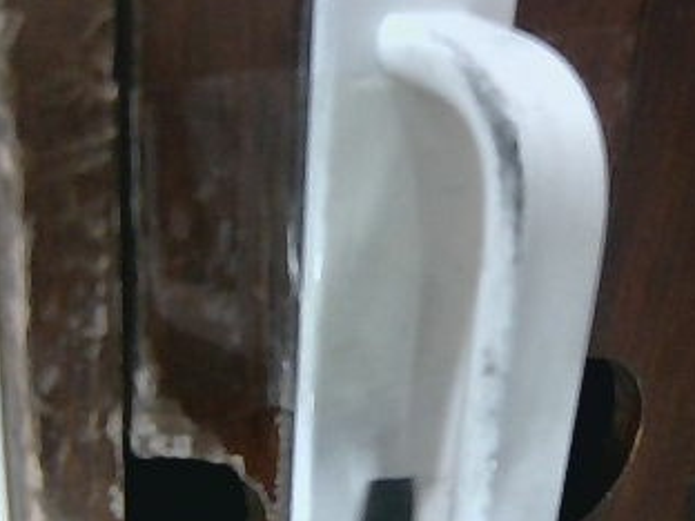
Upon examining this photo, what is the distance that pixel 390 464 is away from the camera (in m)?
0.155

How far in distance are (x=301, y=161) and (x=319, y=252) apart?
12 mm

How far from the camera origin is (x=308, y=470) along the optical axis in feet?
0.494

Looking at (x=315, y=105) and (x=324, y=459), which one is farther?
(x=324, y=459)

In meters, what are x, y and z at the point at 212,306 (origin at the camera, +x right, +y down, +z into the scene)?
(-0.017, 0.006, 0.136)

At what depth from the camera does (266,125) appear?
130 millimetres

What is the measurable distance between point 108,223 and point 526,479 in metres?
0.059

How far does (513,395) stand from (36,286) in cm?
5.6

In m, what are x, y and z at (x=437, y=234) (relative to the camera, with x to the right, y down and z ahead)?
(0.012, -0.003, 0.138)

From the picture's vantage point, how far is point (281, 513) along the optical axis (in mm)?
156

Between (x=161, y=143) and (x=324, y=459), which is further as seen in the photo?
(x=324, y=459)

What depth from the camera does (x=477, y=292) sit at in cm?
11.9

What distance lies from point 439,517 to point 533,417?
0.090ft

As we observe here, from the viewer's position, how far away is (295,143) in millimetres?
133

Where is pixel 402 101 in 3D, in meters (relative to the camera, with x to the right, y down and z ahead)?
(0.007, -0.020, 0.131)

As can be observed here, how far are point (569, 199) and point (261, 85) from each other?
0.040 meters

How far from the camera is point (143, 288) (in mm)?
130

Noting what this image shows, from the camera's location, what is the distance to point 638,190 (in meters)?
0.169

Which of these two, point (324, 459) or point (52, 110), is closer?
point (52, 110)

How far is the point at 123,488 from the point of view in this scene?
142 mm

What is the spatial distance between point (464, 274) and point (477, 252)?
0.012 meters
